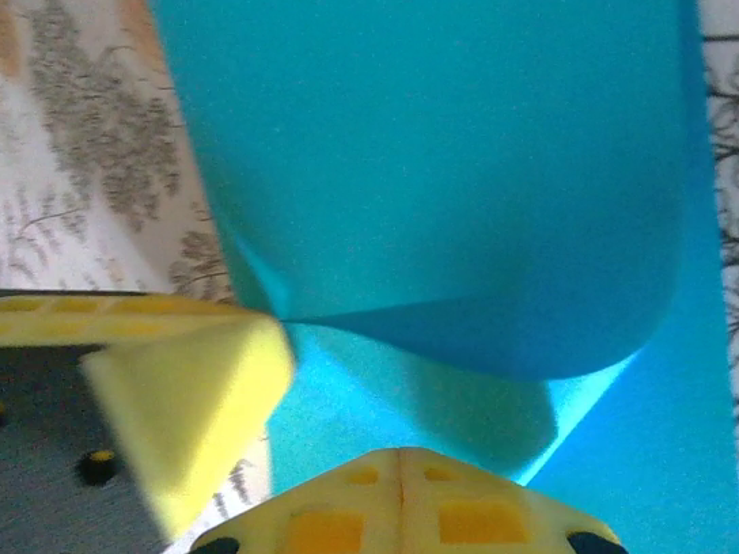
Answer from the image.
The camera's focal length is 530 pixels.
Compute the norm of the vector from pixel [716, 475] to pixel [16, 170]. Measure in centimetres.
~24.0 cm.
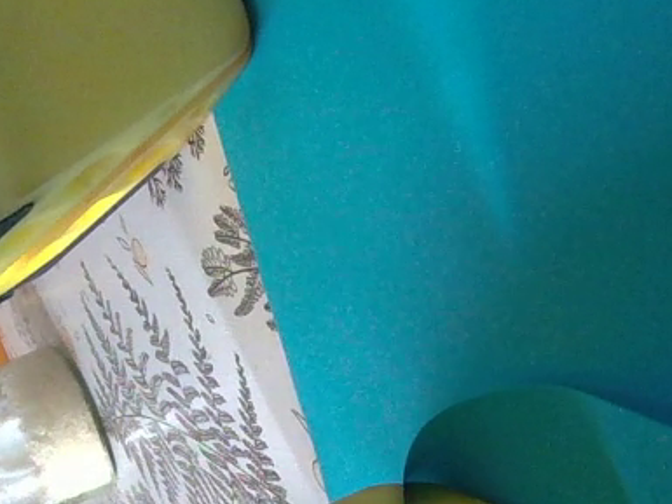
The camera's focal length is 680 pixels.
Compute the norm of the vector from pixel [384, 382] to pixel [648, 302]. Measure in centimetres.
~4.6 cm.
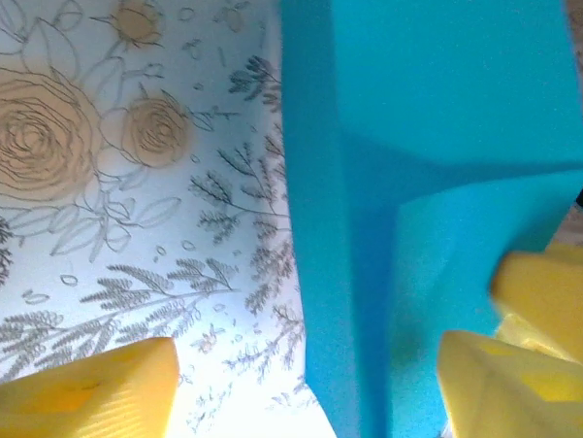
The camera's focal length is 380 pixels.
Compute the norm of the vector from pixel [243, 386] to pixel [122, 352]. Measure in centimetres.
~13.3 cm.
